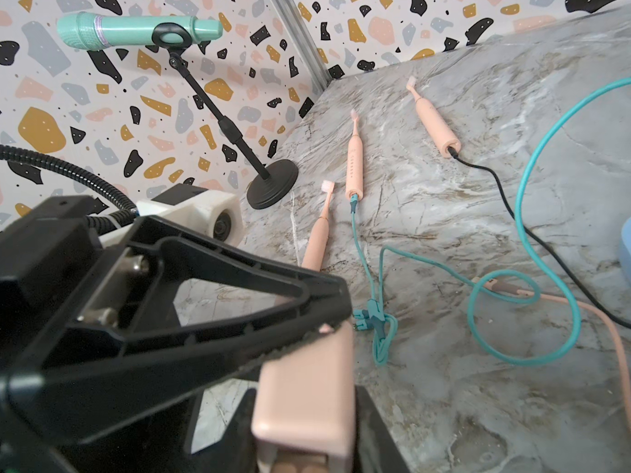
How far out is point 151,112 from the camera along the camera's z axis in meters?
0.577

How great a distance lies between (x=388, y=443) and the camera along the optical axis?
0.238 ft

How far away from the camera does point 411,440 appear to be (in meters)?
0.239

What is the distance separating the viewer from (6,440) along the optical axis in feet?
0.214

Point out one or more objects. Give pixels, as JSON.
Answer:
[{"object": "black cable", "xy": [501, 191]}, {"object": "teal cable", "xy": [368, 268]}]

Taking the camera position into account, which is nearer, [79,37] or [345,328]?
[345,328]

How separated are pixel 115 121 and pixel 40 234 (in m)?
0.577

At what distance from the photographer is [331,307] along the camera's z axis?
0.092 meters

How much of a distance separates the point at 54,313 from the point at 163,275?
30 millimetres

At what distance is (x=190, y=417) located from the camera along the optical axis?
116 millimetres

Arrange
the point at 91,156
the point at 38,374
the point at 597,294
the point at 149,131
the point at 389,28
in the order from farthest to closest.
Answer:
the point at 389,28 > the point at 149,131 > the point at 91,156 > the point at 597,294 > the point at 38,374

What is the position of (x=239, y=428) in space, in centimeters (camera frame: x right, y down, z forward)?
(-1.9, 4.4, 7.6)

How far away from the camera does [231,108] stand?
677 mm

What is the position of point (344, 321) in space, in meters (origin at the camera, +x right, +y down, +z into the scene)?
(0.009, 0.023, 0.092)

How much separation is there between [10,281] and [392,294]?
297 millimetres

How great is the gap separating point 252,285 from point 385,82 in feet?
2.016

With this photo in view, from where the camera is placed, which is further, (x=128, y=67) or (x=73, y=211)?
(x=128, y=67)

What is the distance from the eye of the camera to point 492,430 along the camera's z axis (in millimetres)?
218
